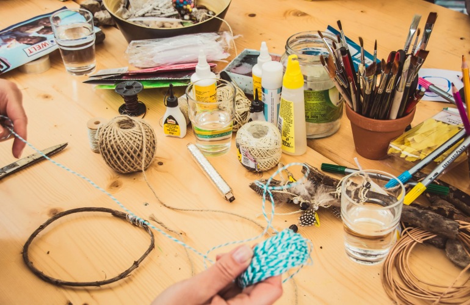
Next: overall length of the felt tip pen at (378, 176).
[1] 17.0 centimetres [2] 26.1 centimetres [3] 11.1 centimetres [4] 7.2 centimetres
Answer: 1
Next: overall length of the twig wreath ring at (96, 283).
[1] 10.1 centimetres [2] 16.8 centimetres
Answer: 2
Next: overall length of the small glass jar at (316, 83).
[1] 49.5 centimetres [2] 15.6 centimetres [3] 27.8 centimetres [4] 8.8 centimetres
Answer: 2
How far would I have to move to get from the twig wreath ring at (96, 283) to the small glass jar at (316, 83) in a straight line?
[1] 9.2 centimetres [2] 19.6 centimetres [3] 41.4 centimetres
Answer: 3
